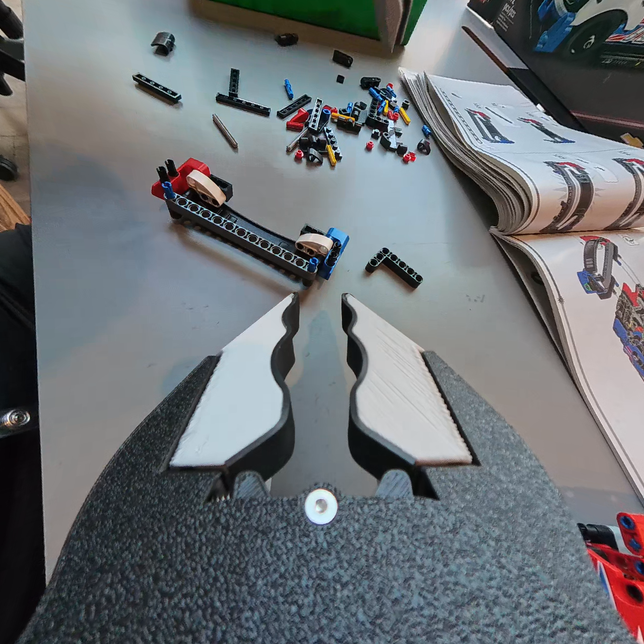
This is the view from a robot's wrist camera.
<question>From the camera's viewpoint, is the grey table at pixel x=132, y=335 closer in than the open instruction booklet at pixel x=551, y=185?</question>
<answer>yes</answer>
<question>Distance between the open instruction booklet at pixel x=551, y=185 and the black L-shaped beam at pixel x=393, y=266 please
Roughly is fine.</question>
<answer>About 15cm.</answer>
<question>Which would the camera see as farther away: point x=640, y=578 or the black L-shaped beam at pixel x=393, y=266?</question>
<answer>The black L-shaped beam at pixel x=393, y=266 is deeper.</answer>
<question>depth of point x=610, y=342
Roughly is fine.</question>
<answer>The camera is 22cm from point x=610, y=342.</answer>
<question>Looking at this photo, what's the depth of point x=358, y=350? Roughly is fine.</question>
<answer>I'd estimate 10cm.</answer>
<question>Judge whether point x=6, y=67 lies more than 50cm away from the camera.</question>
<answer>yes</answer>
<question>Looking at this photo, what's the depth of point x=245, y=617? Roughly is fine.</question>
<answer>Roughly 4cm.</answer>
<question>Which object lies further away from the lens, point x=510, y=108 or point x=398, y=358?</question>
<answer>Point x=510, y=108 is farther.</answer>
